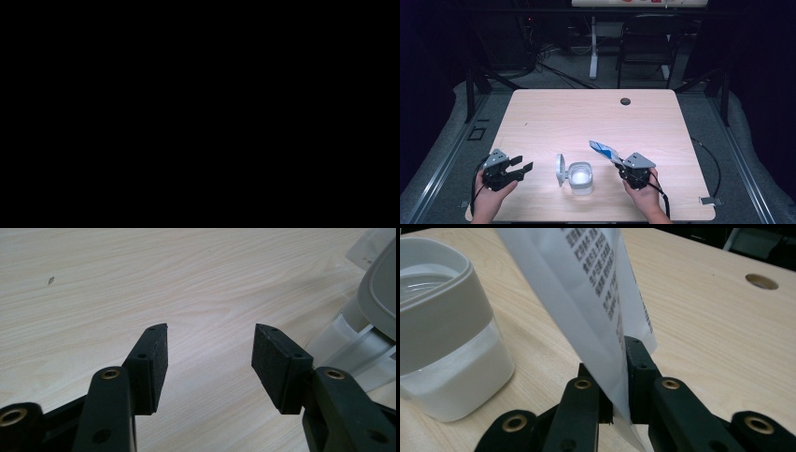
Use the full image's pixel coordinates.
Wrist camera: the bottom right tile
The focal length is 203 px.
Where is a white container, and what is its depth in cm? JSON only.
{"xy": [444, 340], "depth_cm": 10.8}
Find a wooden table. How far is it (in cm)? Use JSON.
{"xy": [718, 335], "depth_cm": 23.7}
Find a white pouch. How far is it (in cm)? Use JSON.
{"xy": [587, 288], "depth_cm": 5.7}
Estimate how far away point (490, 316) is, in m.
0.135
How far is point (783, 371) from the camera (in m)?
0.209
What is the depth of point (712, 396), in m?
0.183
